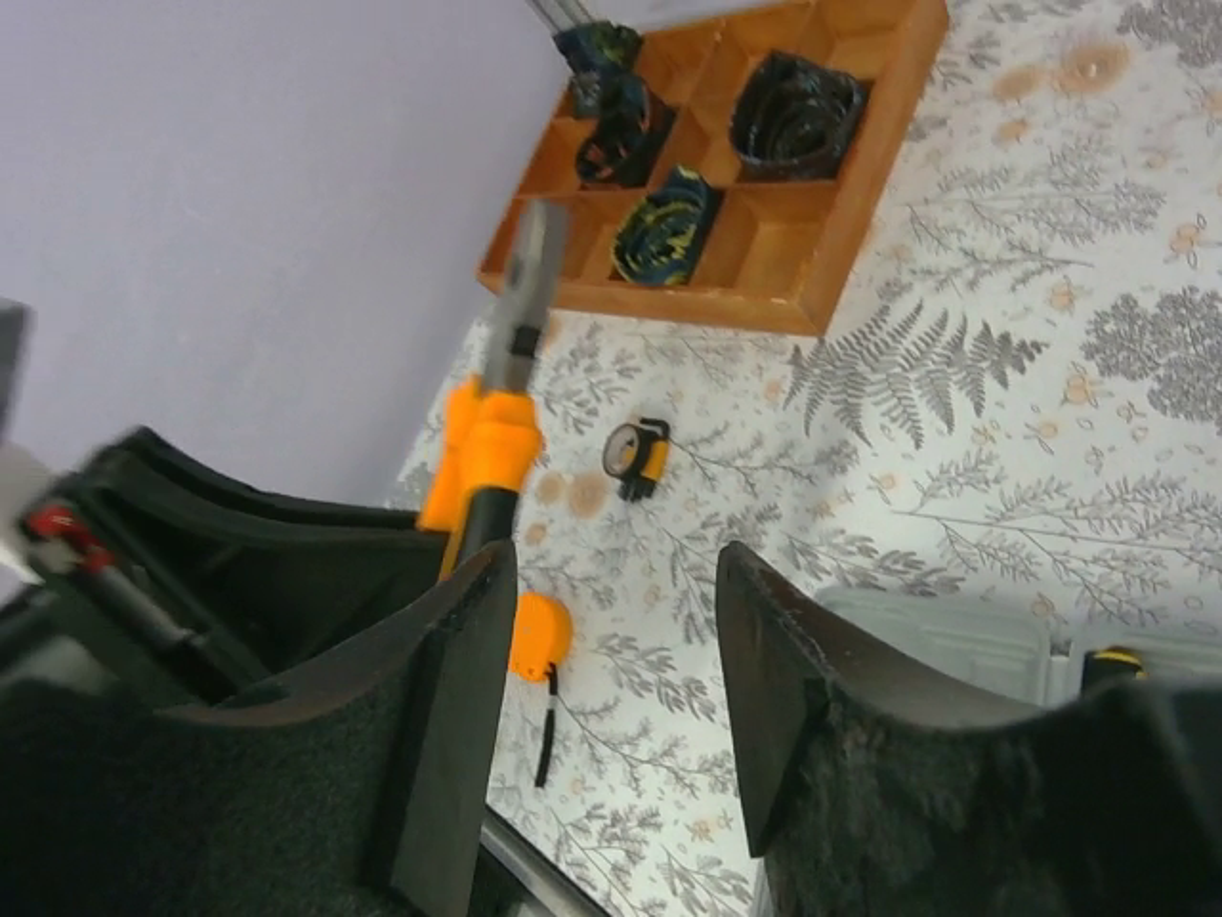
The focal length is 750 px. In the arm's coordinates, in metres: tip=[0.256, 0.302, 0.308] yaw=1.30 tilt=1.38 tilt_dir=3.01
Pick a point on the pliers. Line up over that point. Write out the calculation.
Pliers: at (493, 440)
Spot straight below the gripper: (979, 724)
Offset right in the image ~ -0.052 m
Offset up in the image ~ 0.050 m
Image right, in the arm's axes = (cos(yaw), sin(yaw)) = (cos(1.30), sin(1.30)) = (0.267, 0.964)
Image up, in the arm's axes = (-sin(yaw), cos(yaw)) = (-0.964, 0.267)
Move = offset right * image right + offset up * image up = -0.052 * (0.267, 0.964) + 0.050 * (-0.964, 0.267) = (-0.062, -0.037) m
New position = tip + move = (0.256, 0.302) + (-0.062, -0.037) = (0.194, 0.265) m
Length of the move = sqrt((-0.062)**2 + (-0.037)**2) = 0.072 m
Lined up before the move (within 0.02 m)? 0.072 >= 0.02, so no
